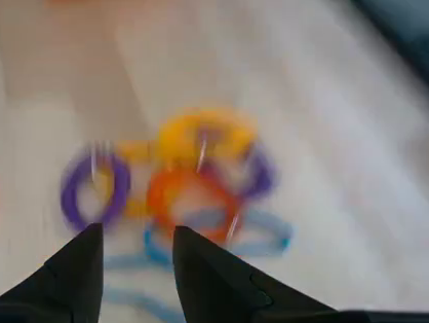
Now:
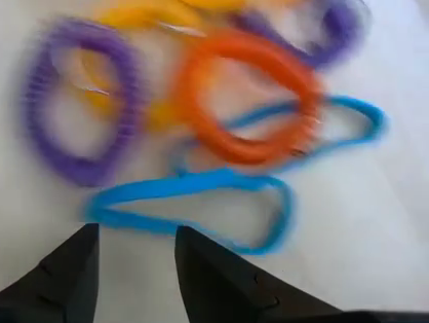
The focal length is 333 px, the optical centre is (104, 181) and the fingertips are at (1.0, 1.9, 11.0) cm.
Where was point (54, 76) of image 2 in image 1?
[85, 175]
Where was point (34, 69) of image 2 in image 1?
[75, 171]
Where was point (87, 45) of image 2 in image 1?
[107, 162]
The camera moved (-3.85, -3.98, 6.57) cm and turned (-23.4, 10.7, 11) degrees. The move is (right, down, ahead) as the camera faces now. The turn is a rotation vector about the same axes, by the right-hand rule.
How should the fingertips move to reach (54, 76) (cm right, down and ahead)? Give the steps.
Same point in image 1: (85, 175)
Lens distortion: small
Without the rotation = (85, 175) rotated by (23.4, -10.7, -11) degrees = (0, 39)
Disparity in x = 0 - 54 = -54 px
Pixels from centre = 0 - 104 = -104 px
Depth = (focal length × move right - pixels from centre × move ahead) / disparity = (333 × (-3.85) - (-104) × 6.57) / (-54) = (-1282.05 - (-683.28)) / (-54) = -598.77 / (-54) = 11.1 cm
Right of the camera = (x - centre x) × depth / focal length = (54 - 104) × 11.1 / 333 = -1.7 cm
Down from the camera = (y - centre y) × depth / focal length = (76 - 181) × 11.1 / 333 = -3.5 cm
Offset = (right, down, depth) - fingertips = (-1.7, -3.5, 11.1) - (1.0, 1.9, 11.0) = (-2.7, -5.4, 0.1) cm
Between the fingers? no
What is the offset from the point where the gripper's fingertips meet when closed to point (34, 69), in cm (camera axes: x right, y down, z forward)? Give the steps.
Same point in image 1: (75, 171)
Lens distortion: small
Without the rotation = (75, 171) rotated by (23.4, -10.7, -11) degrees = (-12, 36)
Disparity in x = -12 - 34 = -46 px
Pixels from centre = -12 - 104 = -116 px
Depth = (focal length × move right - pixels from centre × move ahead) / disparity = (333 × (-3.85) - (-116) × 6.57) / (-46) = (-1282.05 - (-762.12)) / (-46) = -519.93 / (-46) = 11.3 cm
Right of the camera = (x - centre x) × depth / focal length = (34 - 104) × 11.3 / 333 = -2.4 cm
Down from the camera = (y - centre y) × depth / focal length = (69 - 181) × 11.3 / 333 = -3.8 cm
Offset = (right, down, depth) - fingertips = (-2.4, -3.8, 11.3) - (1.0, 1.9, 11.0) = (-3.4, -5.7, 0.3) cm
Between the fingers? no
